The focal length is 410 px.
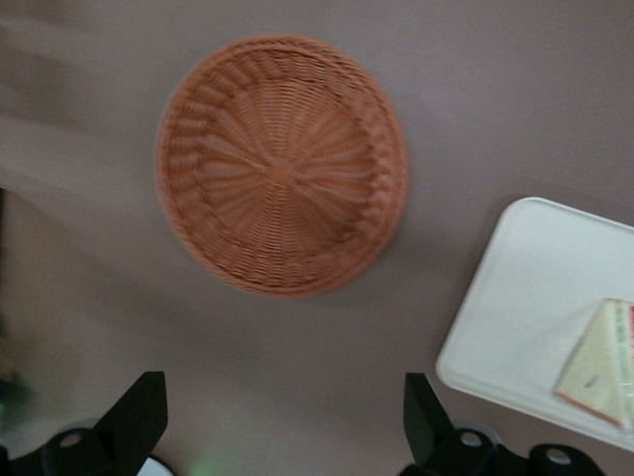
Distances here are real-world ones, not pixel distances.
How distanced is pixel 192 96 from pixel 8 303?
46.6 centimetres

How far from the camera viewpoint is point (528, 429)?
53.9 centimetres

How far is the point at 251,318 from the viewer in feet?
1.874

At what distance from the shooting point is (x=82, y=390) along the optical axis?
654 mm

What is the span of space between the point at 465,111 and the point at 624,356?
357mm

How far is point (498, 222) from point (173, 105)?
40.1 centimetres

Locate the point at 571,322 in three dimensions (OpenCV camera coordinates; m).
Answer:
(0.314, 0.104, 0.494)

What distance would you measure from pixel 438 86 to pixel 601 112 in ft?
0.581

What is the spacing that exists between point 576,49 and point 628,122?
0.096 metres

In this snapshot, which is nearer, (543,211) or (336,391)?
(543,211)

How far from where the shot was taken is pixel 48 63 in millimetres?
536

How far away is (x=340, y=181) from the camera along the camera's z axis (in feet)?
1.616

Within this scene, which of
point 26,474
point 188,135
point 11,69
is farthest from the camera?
point 11,69

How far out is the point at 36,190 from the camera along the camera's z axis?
58.3cm

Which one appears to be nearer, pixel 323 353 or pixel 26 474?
pixel 26 474

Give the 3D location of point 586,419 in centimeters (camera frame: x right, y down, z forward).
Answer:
(35.0, 23.6, 51.9)

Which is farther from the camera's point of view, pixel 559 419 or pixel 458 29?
pixel 559 419

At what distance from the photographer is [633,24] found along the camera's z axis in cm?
42.0

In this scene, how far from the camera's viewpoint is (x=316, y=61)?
0.428 metres

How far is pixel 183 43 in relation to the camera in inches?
19.70

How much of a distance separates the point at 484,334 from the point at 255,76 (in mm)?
424

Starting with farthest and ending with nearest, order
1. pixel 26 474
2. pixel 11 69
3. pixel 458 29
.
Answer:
pixel 11 69, pixel 458 29, pixel 26 474

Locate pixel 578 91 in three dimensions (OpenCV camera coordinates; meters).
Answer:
(0.283, -0.158, 0.440)
